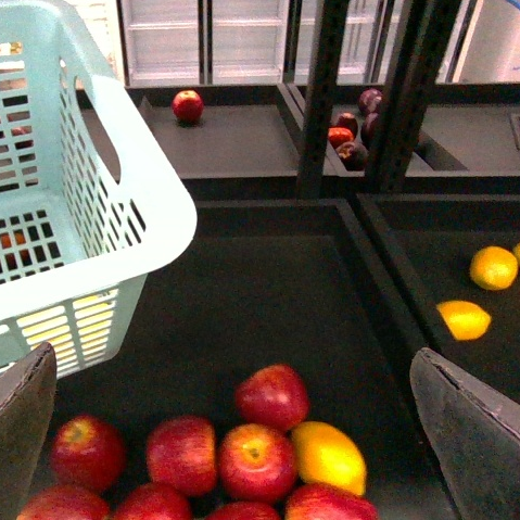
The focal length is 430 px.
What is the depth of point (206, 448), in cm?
42.8
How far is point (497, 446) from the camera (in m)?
0.074
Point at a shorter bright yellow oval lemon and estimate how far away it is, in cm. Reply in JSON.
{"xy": [466, 318], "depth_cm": 59.9}
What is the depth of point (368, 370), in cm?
59.4
